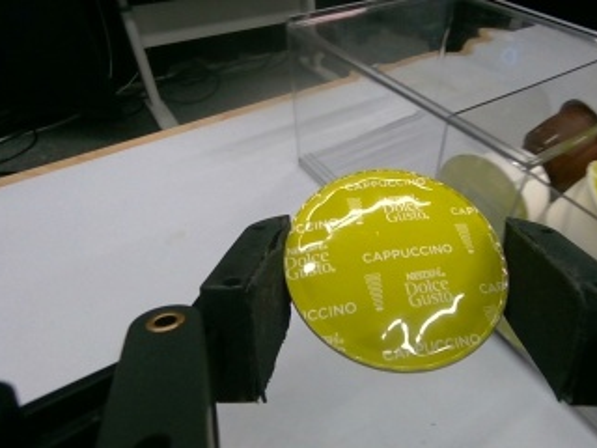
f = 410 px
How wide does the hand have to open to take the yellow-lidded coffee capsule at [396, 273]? Approx. 5.1 cm
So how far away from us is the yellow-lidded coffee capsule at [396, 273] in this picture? Approx. 9.3 cm
